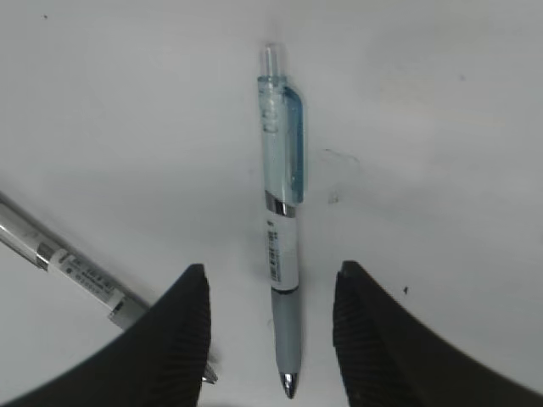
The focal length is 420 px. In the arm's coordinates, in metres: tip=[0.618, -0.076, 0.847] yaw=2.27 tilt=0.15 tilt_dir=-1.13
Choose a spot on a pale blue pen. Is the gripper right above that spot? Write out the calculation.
Pale blue pen: at (282, 109)
Spot straight below the gripper: (282, 212)
Gap right in the picture ≈ 0.000 m
Gap up in the picture ≈ 0.038 m
Picture right, in the arm's axes = (cos(yaw), sin(yaw)) = (cos(2.27), sin(2.27)) = (-0.644, 0.765)
Picture up, in the arm's axes = (-sin(yaw), cos(yaw)) = (-0.765, -0.644)
Move = gap right × picture right + gap up × picture up = 0.000 × (-0.644, 0.765) + 0.038 × (-0.765, -0.644) = (-0.029, -0.024) m
New position = tip + move = (0.618, -0.076) + (-0.029, -0.024) = (0.589, -0.100) m
Length of the move = √((-0.029)² + (-0.024)²) = 0.038 m
Lined up (within 0.02 m)? 0.038 ≥ 0.02, so no
